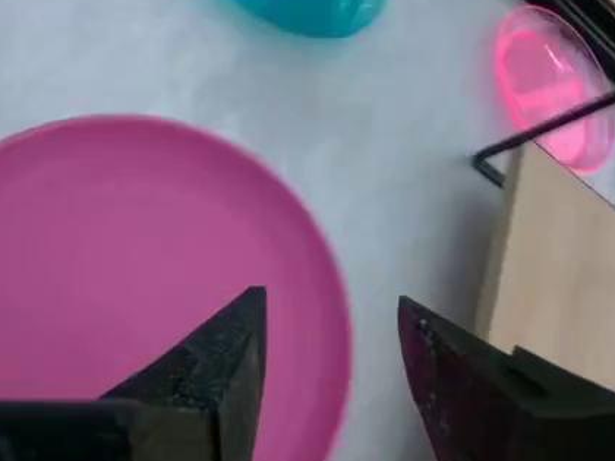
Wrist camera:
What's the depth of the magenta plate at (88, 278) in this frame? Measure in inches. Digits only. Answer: 8.2
